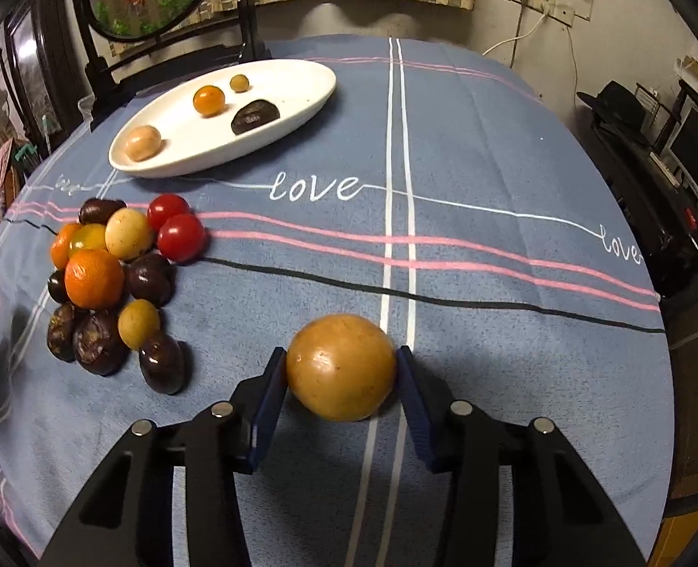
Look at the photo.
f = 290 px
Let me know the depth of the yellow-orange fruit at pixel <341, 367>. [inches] 3.9 in
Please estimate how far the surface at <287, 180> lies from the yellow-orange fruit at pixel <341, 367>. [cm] 14.6 cm
